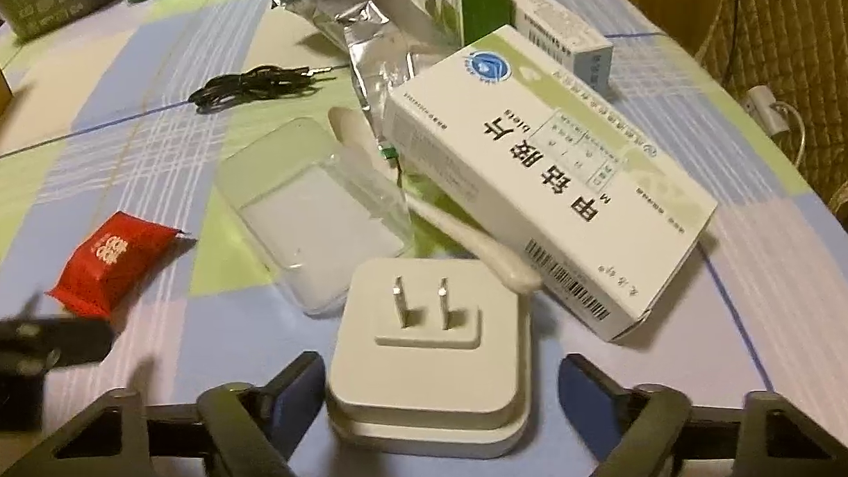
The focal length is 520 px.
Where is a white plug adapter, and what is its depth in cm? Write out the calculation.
Location: (433, 348)
Endpoints: (334, 353), (530, 360)
Size in pixels = sqrt((530 - 334)^2 + (360 - 353)^2) = 196 px
Real size: about 6.0 cm
Distance = focal length * real size / size in pixels = 520 * 6.0 / 196 = 15.9 cm
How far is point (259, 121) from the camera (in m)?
0.29
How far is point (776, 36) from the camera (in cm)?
62.8
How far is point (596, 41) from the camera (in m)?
0.26
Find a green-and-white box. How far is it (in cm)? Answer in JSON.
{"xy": [530, 151], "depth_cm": 18.5}
